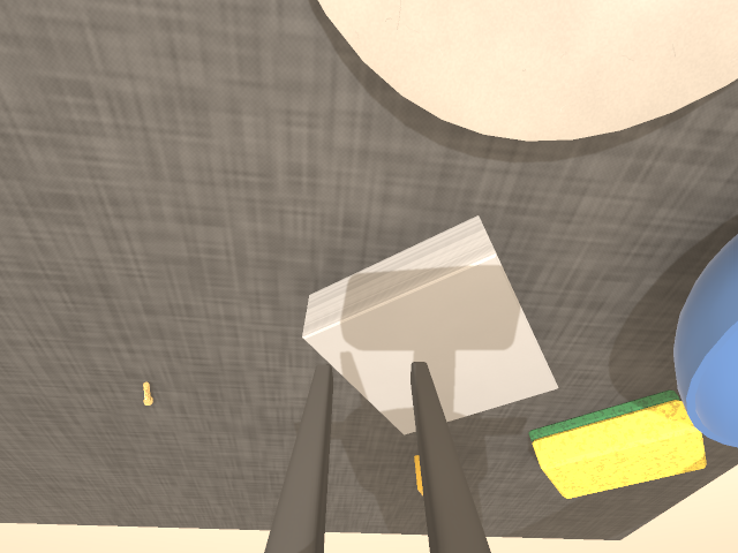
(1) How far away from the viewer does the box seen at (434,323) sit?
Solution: 14.7cm.
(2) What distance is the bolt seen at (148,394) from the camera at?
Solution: 21.5cm.
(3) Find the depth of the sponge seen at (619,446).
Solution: 21.7cm.
